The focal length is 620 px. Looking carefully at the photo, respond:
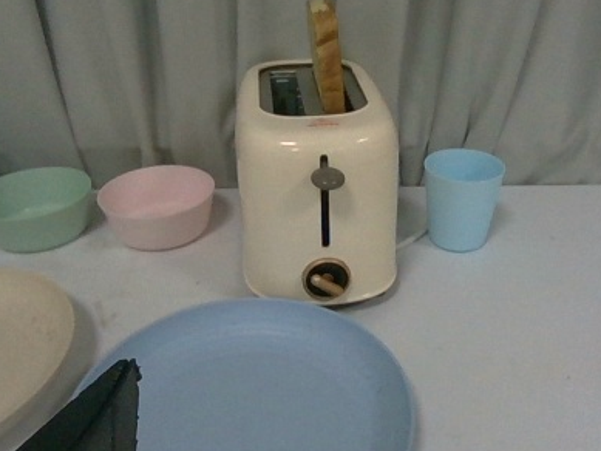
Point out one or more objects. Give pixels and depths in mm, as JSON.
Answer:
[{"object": "blue plate", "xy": [251, 428], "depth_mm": 420}]

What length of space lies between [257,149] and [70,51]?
0.992ft

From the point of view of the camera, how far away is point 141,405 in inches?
17.30

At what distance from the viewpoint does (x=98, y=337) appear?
20.28 inches

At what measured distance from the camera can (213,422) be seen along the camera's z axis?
0.426 m

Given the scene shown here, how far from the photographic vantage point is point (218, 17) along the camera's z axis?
612mm

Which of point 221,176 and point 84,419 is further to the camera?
point 221,176

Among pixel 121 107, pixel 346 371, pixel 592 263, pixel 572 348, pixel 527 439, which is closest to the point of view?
pixel 527 439

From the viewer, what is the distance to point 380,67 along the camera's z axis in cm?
61.9

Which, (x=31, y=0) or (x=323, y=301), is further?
(x=31, y=0)

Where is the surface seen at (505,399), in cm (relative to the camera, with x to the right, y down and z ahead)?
(15.0, 12.7, 44.5)

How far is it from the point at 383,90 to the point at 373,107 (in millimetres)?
143

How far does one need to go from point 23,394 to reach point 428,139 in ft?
1.541

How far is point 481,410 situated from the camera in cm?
43.5

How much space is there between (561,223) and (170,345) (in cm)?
43.2

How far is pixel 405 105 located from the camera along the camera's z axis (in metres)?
0.659

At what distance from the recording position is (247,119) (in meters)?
0.491

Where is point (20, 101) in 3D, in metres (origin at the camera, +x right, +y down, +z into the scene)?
(-0.303, -0.135, 0.670)
